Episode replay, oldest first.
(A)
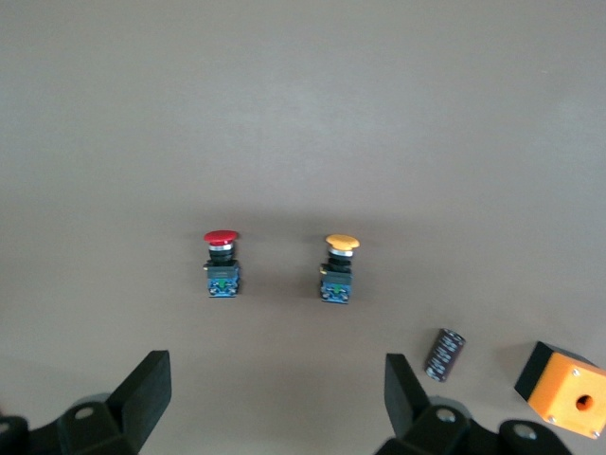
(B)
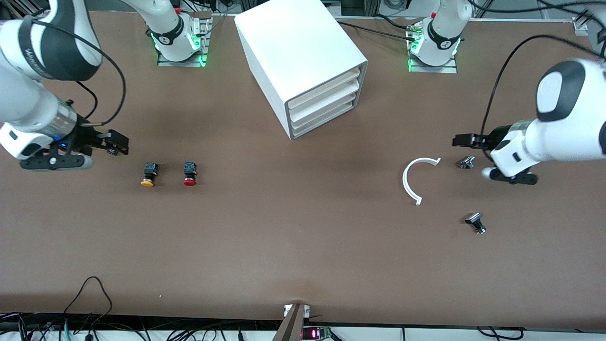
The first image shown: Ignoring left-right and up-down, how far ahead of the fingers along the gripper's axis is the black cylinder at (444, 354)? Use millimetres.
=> approximately 280mm
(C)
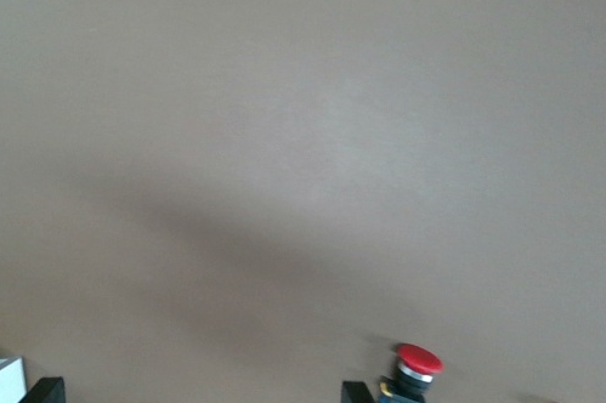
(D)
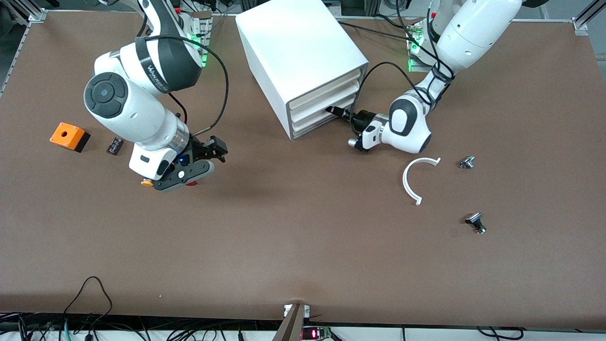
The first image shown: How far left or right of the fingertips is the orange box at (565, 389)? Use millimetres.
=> right 318mm
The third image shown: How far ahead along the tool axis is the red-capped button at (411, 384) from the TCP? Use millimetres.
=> approximately 228mm
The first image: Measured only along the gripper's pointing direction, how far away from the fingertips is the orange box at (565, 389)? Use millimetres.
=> approximately 241mm
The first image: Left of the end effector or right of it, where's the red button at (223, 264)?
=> left
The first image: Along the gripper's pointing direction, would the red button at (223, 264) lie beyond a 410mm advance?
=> no
